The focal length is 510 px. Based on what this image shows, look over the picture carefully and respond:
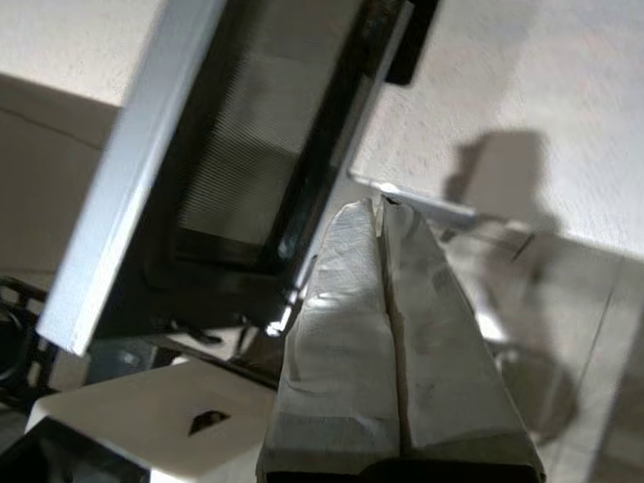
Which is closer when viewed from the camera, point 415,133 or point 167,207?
point 167,207

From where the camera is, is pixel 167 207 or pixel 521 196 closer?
pixel 167 207

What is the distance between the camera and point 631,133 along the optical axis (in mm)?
442

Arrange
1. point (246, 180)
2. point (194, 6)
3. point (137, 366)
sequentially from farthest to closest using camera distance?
point (137, 366)
point (246, 180)
point (194, 6)

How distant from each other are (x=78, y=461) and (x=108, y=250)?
0.566 ft

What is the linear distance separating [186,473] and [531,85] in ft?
1.428

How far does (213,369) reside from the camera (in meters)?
0.551

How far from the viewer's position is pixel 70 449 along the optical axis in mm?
331

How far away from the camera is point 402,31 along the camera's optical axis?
0.502m

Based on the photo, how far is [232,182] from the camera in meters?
0.325

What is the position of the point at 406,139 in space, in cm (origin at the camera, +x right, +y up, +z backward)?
(8.4, 10.1, -49.8)

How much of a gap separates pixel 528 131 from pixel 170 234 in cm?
34.7

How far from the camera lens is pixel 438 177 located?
0.486 m

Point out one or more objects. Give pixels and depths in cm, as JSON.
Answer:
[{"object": "open door", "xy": [231, 133], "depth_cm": 30.1}]

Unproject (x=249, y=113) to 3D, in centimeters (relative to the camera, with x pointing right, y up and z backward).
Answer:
(-4.5, 7.9, -31.3)

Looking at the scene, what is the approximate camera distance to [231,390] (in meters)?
0.503

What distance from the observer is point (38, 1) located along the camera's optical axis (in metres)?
0.663

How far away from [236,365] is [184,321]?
240 mm
